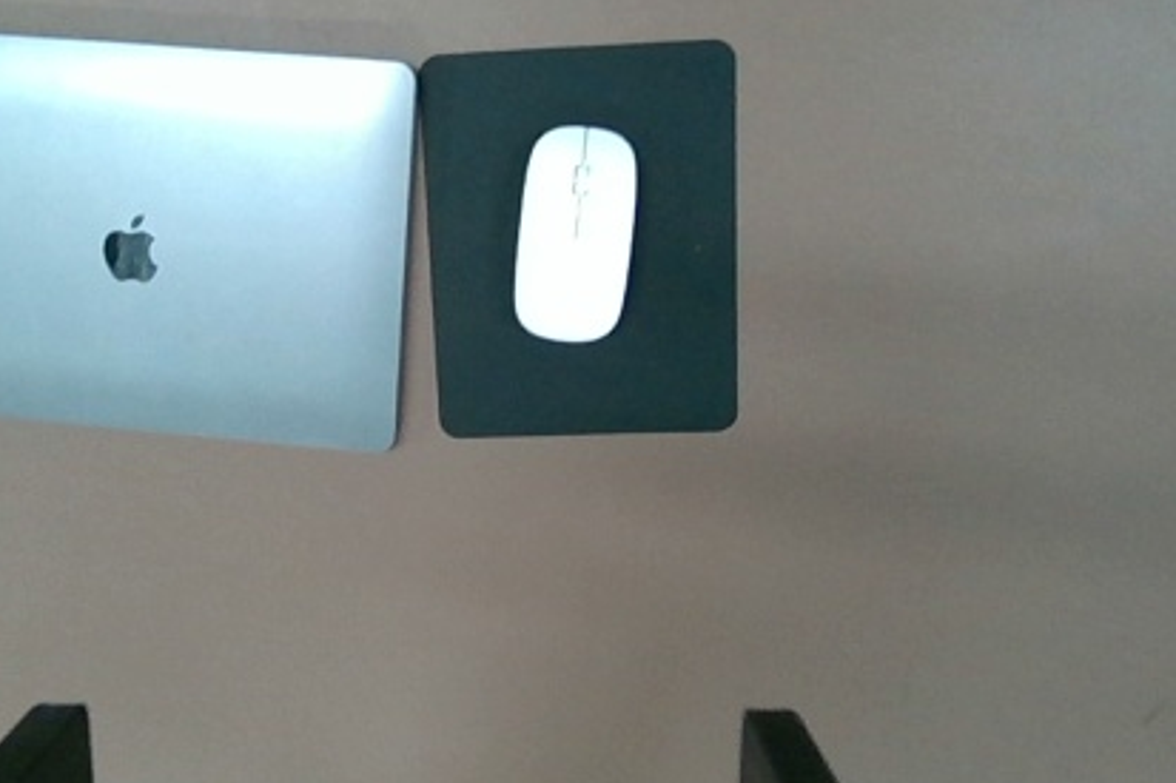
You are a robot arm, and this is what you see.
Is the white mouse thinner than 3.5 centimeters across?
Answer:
No
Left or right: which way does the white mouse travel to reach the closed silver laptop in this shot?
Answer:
Left
